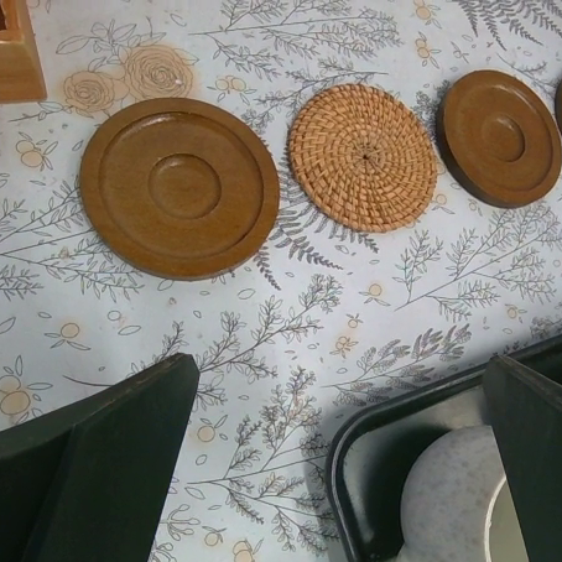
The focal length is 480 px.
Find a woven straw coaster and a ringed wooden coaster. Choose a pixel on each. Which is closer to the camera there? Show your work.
Woven straw coaster: pixel (363, 157), depth ≈ 32.5 cm
Ringed wooden coaster: pixel (181, 180), depth ≈ 27.8 cm
Depths: 27.8 < 32.5
Closer to the camera: ringed wooden coaster
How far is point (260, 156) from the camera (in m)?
0.29
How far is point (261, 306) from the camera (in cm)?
28.6
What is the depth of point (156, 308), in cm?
26.6
